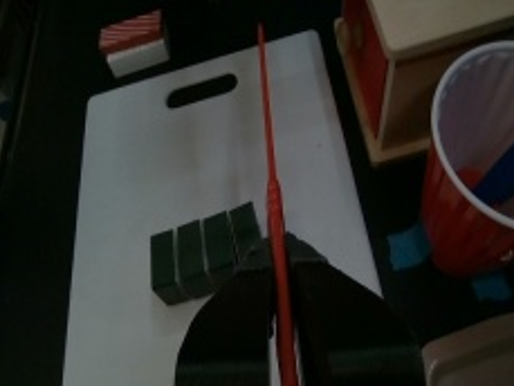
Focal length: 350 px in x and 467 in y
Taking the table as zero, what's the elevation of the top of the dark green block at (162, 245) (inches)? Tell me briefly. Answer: Its top is 1.5 in up.
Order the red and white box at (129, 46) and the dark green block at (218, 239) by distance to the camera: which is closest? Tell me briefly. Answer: The dark green block.
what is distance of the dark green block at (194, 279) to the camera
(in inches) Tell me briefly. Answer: The dark green block at (194, 279) sits about 11.0 in away.
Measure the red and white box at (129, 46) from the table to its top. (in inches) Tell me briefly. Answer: It stands 1.3 in high.
